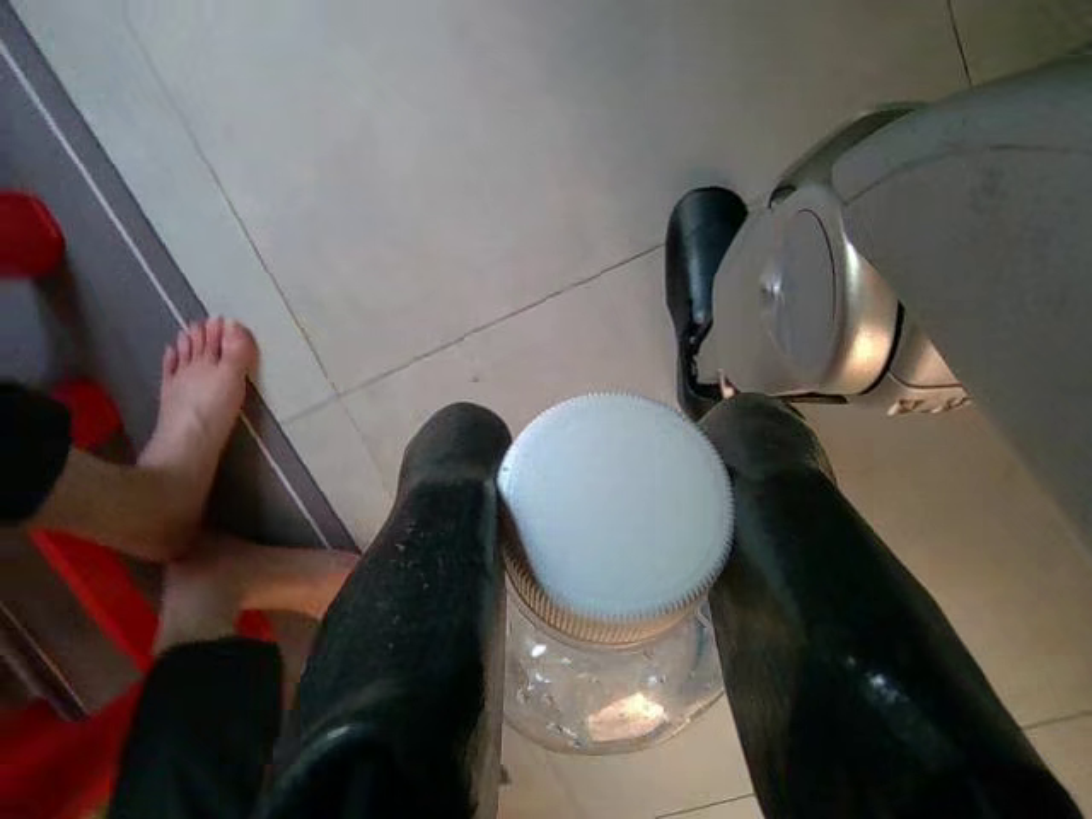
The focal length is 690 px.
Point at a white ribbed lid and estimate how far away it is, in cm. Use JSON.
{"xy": [616, 490], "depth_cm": 7.7}
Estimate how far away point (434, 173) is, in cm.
59.8
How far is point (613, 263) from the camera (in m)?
0.600
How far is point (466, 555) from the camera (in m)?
0.064
